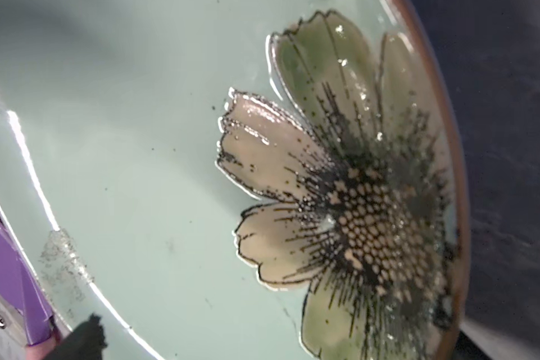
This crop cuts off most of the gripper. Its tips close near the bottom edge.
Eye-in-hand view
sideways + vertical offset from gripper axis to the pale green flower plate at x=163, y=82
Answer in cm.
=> left: 3.1 centimetres, up: 4.4 centimetres
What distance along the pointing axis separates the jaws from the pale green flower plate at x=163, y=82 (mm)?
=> about 54 millimetres
